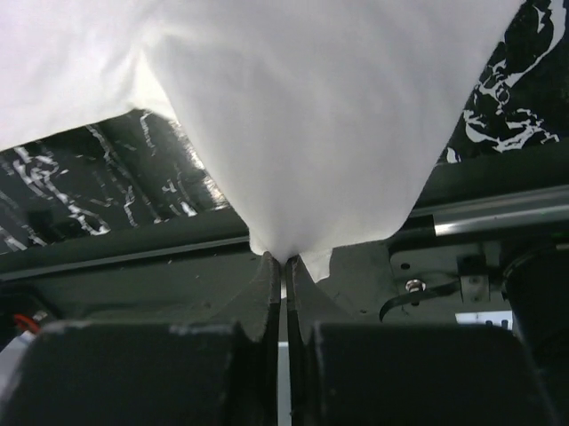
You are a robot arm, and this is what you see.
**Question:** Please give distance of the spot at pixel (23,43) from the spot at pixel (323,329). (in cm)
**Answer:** My estimate is 27.8 centimetres.

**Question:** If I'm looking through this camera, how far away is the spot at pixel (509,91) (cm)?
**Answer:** About 17.2 centimetres.

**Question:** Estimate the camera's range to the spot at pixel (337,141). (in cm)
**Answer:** Around 17.5 centimetres.

